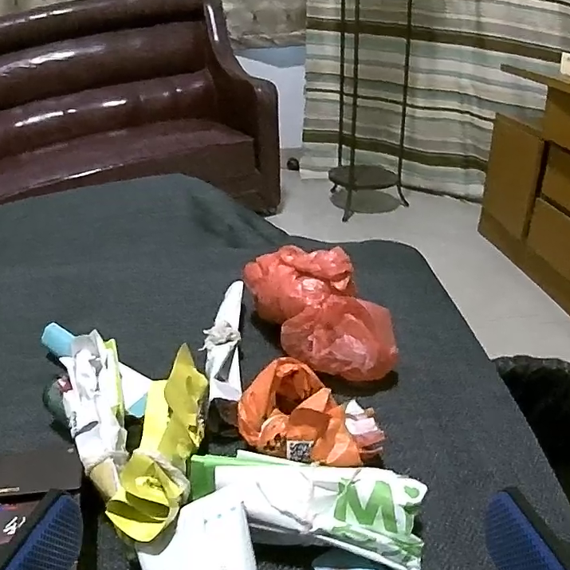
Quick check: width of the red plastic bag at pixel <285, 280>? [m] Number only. 0.051
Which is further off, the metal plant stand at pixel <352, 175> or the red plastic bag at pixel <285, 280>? metal plant stand
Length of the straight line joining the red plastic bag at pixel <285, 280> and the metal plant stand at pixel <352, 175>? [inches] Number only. 67.0
